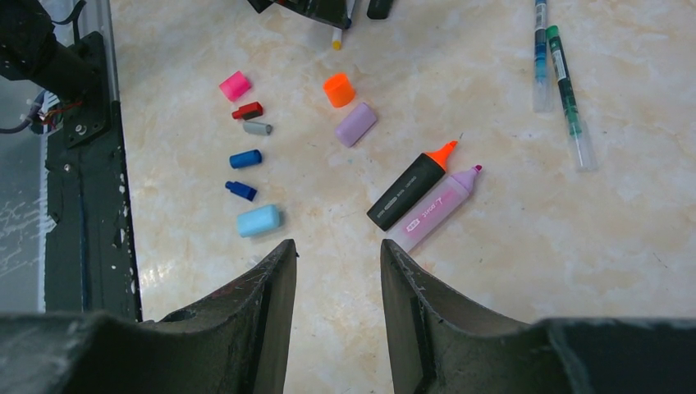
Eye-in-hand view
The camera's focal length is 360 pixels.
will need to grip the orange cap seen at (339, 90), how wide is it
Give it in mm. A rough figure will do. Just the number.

26

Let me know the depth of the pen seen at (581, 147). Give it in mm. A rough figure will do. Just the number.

281

